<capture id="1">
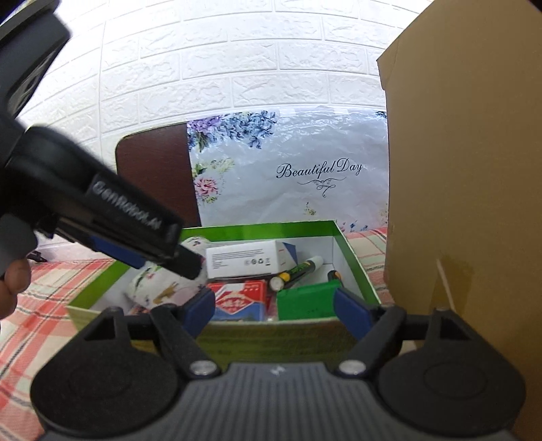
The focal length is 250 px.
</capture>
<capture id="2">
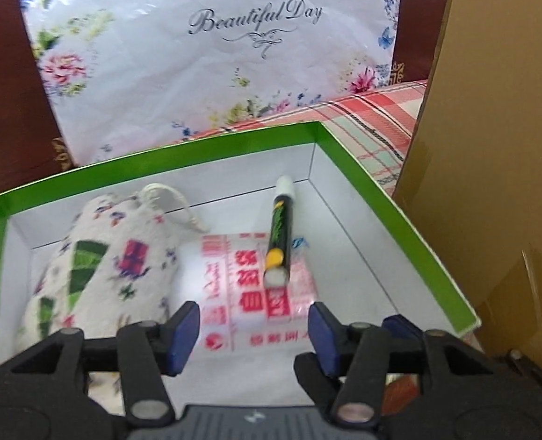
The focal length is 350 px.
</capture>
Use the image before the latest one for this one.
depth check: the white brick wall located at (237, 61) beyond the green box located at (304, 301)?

Yep.

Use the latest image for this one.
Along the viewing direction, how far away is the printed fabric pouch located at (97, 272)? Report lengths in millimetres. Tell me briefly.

Estimated at 174 millimeters.

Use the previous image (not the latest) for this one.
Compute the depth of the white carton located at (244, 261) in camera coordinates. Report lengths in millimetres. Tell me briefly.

Estimated at 241 millimeters.

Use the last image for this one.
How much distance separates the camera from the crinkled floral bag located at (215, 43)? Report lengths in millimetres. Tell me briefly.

About 337 millimeters.

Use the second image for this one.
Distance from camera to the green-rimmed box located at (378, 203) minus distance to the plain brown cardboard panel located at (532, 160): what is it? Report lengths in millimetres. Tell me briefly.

Roughly 83 millimeters farther from the camera.

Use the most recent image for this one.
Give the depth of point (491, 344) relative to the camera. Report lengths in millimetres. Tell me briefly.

Close to 209 millimeters.

